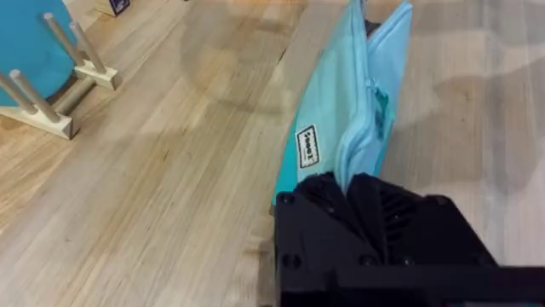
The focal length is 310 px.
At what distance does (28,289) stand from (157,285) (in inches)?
3.57

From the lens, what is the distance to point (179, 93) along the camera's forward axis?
1.060ft

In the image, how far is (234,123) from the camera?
0.307 meters

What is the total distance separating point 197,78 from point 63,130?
0.136 meters

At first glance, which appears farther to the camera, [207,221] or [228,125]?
[228,125]

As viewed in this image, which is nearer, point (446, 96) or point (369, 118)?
point (369, 118)

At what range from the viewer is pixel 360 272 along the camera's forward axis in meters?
0.089

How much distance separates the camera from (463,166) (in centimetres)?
29.5

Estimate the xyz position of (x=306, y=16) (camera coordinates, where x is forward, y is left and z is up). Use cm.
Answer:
(39.8, -4.7, 17.9)

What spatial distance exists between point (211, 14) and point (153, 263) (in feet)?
0.990

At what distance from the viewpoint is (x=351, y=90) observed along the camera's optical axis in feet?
0.686

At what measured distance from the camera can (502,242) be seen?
25.9 centimetres

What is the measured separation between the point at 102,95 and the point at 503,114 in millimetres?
420

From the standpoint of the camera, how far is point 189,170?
0.278 m

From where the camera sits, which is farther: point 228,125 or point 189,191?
point 228,125

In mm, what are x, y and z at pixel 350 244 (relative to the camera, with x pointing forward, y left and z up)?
(113, -29, -32)

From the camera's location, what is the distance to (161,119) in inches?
12.00
